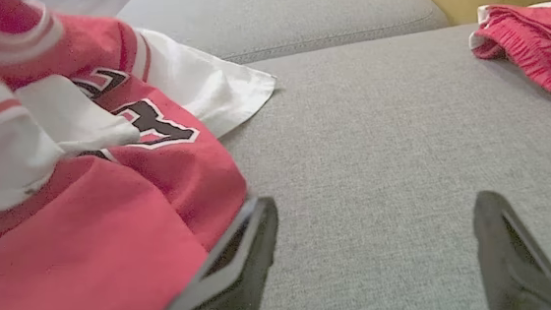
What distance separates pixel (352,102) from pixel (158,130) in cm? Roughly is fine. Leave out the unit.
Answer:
13
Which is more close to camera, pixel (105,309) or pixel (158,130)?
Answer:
pixel (105,309)
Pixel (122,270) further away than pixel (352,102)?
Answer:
no
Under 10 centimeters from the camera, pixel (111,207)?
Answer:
no
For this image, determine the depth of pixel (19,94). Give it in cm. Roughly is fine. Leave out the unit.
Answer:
25
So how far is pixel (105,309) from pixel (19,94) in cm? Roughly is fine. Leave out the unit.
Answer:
12
